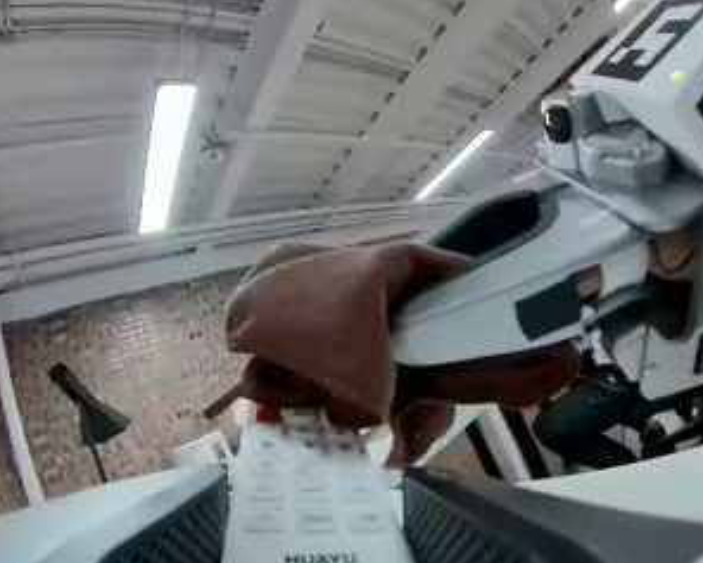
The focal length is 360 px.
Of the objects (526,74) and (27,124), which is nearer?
(27,124)

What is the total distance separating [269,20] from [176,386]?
272.0 centimetres

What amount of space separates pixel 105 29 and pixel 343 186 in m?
2.88

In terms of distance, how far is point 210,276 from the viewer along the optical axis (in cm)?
327.9

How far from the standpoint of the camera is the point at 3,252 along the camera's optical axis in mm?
1918

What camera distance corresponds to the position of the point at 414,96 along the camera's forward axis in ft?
10.40

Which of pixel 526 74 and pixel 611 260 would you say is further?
pixel 526 74

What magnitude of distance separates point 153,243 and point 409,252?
311.1 cm

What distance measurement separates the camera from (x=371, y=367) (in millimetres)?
114

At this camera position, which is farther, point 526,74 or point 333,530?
point 526,74

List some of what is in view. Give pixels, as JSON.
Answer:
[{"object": "slim white plastic remote control", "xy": [307, 500]}]

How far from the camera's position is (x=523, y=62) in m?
3.59

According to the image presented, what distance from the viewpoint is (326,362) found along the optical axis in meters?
0.12

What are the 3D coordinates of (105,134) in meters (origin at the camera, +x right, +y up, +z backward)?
(-1.584, 0.997, -1.930)

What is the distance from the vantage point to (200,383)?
275.1 centimetres

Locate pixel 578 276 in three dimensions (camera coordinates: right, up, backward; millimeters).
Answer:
(75, 2, -111)

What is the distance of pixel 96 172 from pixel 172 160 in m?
0.93

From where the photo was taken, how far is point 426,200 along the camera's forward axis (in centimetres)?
505.2
